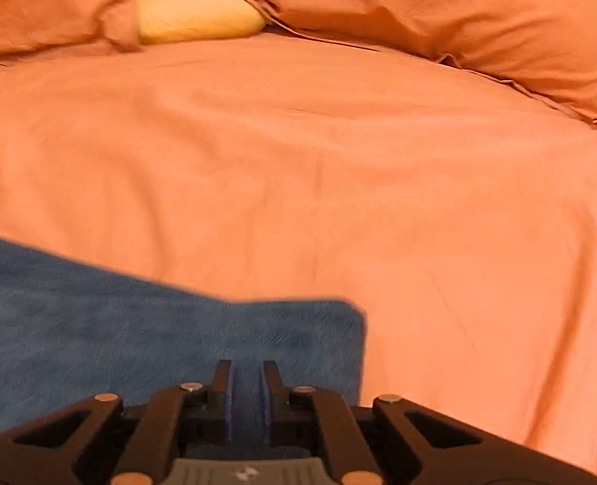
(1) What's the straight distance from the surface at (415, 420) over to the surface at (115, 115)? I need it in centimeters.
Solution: 39.4 cm.
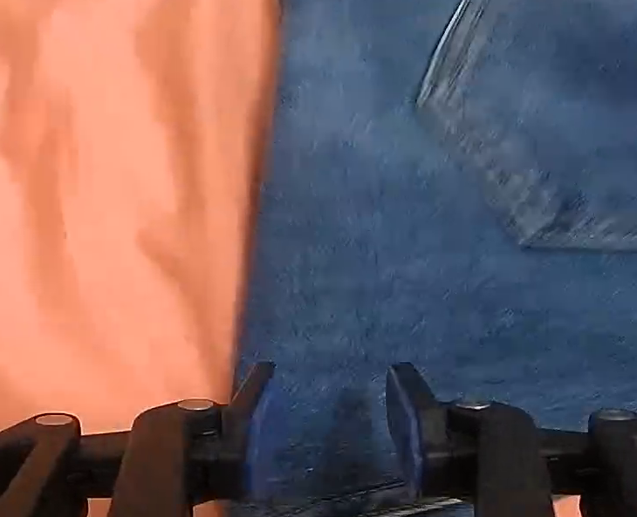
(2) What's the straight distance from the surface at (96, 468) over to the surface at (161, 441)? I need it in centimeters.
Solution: 1.2 cm.
